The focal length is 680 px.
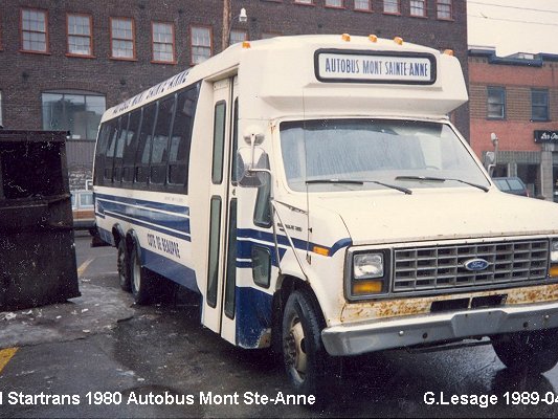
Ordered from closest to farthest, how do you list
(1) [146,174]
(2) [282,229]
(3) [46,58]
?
(2) [282,229], (1) [146,174], (3) [46,58]

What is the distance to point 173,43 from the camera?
30.6 m

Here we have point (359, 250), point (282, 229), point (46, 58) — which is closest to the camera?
point (359, 250)

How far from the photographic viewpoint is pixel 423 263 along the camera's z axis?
179 inches

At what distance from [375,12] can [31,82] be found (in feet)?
55.5

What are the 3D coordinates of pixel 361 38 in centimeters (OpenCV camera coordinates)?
(76, -157, 625)

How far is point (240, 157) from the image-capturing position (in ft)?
16.6

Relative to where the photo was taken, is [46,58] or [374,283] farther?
[46,58]

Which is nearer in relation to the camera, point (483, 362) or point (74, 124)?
point (483, 362)

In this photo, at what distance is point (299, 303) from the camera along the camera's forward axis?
489 cm

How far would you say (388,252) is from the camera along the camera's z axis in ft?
14.6

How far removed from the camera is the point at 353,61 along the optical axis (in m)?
5.73

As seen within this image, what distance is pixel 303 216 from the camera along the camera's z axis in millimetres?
4852

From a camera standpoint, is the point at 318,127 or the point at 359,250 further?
the point at 318,127

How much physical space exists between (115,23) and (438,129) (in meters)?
26.2

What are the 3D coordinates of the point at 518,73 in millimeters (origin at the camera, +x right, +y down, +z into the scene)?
(12535, -7088, 35635)

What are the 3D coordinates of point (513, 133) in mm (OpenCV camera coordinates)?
(12315, -3986, 35791)

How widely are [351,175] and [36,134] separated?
490cm

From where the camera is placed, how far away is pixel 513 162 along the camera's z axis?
35.6 meters

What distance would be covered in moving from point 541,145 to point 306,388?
34.6 m

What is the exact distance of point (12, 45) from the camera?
27820 millimetres

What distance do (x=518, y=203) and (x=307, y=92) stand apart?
1.87 m

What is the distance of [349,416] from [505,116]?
33.4 meters
